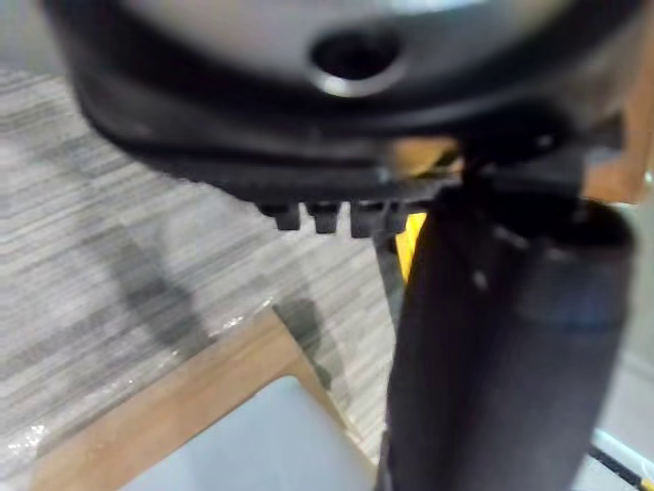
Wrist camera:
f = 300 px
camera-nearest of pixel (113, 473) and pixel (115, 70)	pixel (115, 70)
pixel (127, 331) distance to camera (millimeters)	683
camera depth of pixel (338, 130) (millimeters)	47
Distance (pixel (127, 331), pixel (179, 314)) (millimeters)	108
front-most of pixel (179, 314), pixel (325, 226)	pixel (325, 226)
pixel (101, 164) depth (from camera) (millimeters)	565
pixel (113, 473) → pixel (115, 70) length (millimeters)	737
